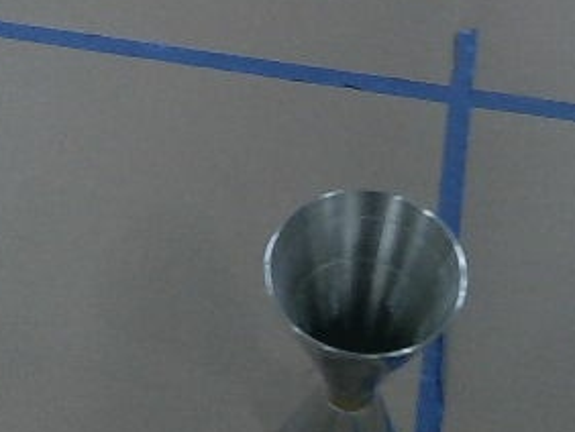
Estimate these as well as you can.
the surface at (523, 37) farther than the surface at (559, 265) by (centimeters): 7.2
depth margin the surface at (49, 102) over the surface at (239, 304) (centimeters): 5.6
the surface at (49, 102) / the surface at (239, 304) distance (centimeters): 12.9
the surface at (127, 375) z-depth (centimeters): 33.6
